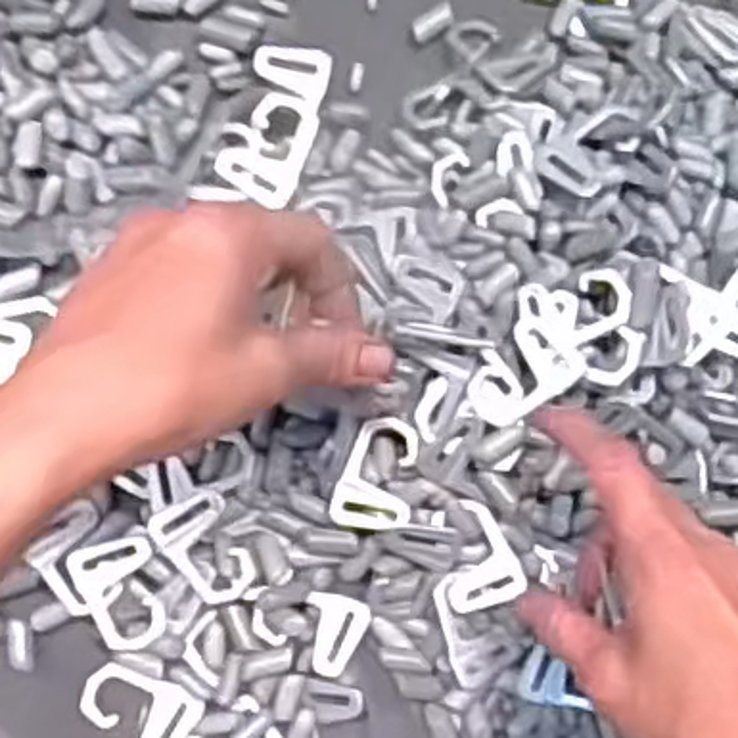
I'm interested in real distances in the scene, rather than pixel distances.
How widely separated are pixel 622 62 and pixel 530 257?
9.9 cm

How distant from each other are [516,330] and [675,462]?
0.277 feet

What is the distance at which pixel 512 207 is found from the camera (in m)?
0.465

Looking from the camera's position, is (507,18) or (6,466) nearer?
(6,466)

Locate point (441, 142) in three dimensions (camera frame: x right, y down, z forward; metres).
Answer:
(0.029, -0.090, 0.480)

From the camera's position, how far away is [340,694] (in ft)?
1.489

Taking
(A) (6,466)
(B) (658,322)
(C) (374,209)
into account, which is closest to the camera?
(A) (6,466)

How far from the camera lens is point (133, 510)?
0.467m

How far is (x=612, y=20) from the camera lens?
0.497m

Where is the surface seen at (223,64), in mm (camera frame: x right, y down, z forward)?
(-57, -121, 482)

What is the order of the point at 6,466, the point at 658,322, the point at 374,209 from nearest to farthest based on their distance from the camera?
1. the point at 6,466
2. the point at 658,322
3. the point at 374,209

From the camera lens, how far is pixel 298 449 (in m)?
0.464

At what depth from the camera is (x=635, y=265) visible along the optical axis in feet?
1.427

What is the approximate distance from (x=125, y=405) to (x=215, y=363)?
0.029m

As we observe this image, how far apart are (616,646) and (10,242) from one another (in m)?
0.273

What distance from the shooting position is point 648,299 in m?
0.433

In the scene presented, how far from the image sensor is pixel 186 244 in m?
0.350

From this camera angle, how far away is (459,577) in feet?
1.482

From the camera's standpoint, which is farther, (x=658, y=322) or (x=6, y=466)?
(x=658, y=322)

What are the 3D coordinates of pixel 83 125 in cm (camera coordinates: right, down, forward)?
(-10.7, -9.1, 45.8)

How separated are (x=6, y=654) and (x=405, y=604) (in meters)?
0.150

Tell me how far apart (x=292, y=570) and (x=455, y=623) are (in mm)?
65
